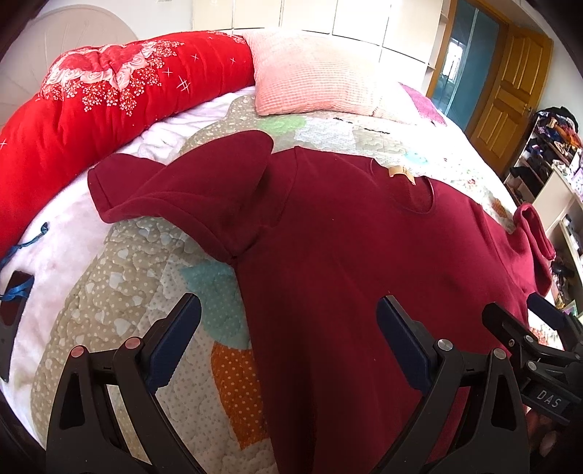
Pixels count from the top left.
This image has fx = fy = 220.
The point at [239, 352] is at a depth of 14.2 cm.
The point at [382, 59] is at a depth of 131.5 cm.
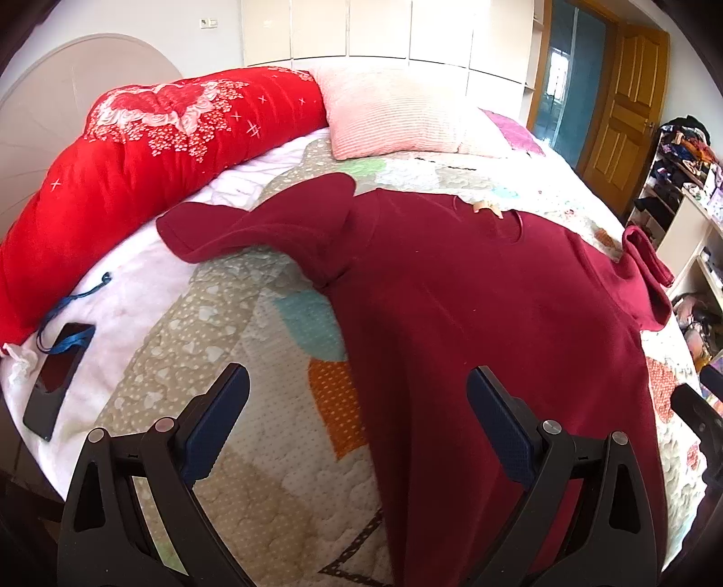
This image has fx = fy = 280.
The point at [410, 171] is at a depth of 43.5 cm.
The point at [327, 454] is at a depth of 15.8 cm.
